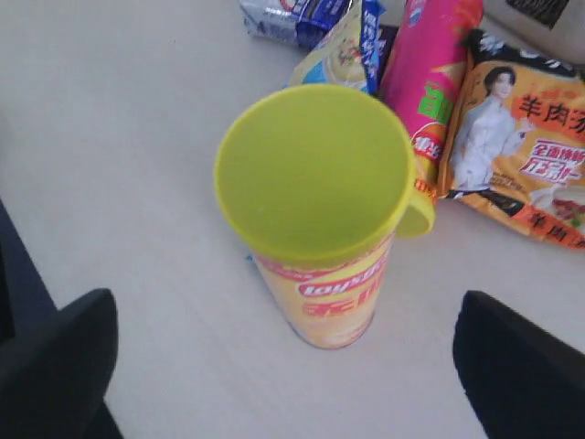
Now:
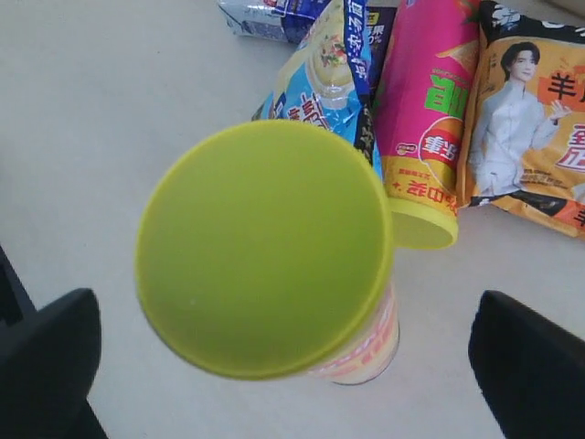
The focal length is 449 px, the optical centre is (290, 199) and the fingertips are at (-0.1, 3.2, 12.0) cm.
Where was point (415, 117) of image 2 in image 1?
[409, 119]
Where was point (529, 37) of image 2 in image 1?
[509, 63]
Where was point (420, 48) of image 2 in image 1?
[418, 63]
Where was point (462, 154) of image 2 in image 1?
[445, 154]
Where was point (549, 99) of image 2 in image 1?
[520, 115]
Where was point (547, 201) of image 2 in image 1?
[509, 202]
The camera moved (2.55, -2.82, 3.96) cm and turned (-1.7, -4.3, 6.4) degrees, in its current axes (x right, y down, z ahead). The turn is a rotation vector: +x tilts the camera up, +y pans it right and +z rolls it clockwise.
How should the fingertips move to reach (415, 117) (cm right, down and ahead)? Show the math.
Same point in image 1: (409, 119)
Lens distortion: small
Corrected for the turn = (409, 119) rotated by (1.7, 4.3, -6.4) degrees = (436, 88)
Disparity in y = 88 - 117 = -29 px
Pixels from centre = 88 - 199 = -111 px
Depth = (focal length * move down - pixels from centre * move ahead) / disparity = (449 * (-2.82) - (-111) * 3.96) / (-29) = (-1266.18 - (-439.56)) / (-29) = -826.62 / (-29) = 28.5 cm
Right of the camera = (x - centre x) * depth / focal length = (415 - 290) * 28.5 / 449 = 7.9 cm
Down from the camera = (y - centre y) * depth / focal length = (117 - 199) * 28.5 / 449 = -5.2 cm
From the fingertips = (right, down, depth) - fingertips = (7.9, -5.2, 28.5) - (-0.1, 3.2, 12.0) = (8.0, -8.4, 16.5) cm
Between the fingers? no
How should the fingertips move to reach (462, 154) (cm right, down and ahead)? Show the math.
Same point in image 1: (445, 154)
Lens distortion: small
Corrected for the turn = (445, 154) rotated by (1.7, 4.3, -6.4) degrees = (477, 119)
Disparity in y = 119 - 154 = -35 px
Pixels from centre = 119 - 199 = -80 px
Depth = (focal length * move down - pixels from centre * move ahead) / disparity = (449 * (-2.82) - (-80) * 3.96) / (-35) = (-1266.18 - (-316.8)) / (-35) = -949.38 / (-35) = 27.1 cm
Right of the camera = (x - centre x) * depth / focal length = (462 - 290) * 27.1 / 449 = 10.4 cm
Down from the camera = (y - centre y) * depth / focal length = (154 - 199) * 27.1 / 449 = -2.7 cm
From the fingertips = (right, down, depth) - fingertips = (10.4, -2.7, 27.1) - (-0.1, 3.2, 12.0) = (10.5, -5.9, 15.1) cm
Between the fingers? no
